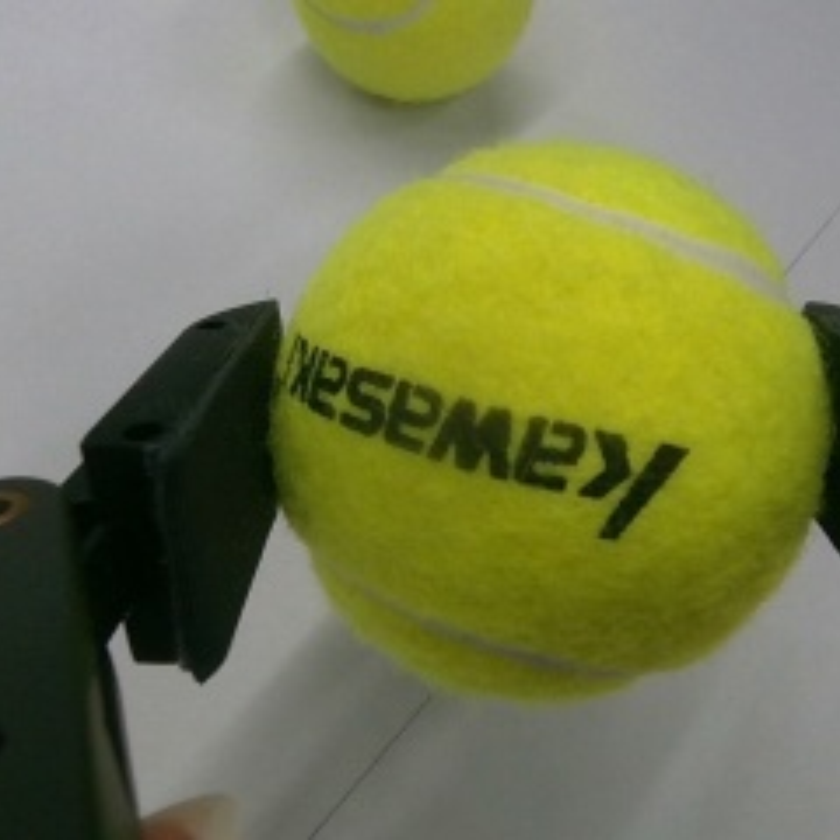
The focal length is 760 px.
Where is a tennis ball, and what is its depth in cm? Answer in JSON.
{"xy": [547, 432], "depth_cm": 7.9}
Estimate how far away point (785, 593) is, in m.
0.170
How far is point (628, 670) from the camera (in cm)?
8.9
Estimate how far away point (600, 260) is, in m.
0.082
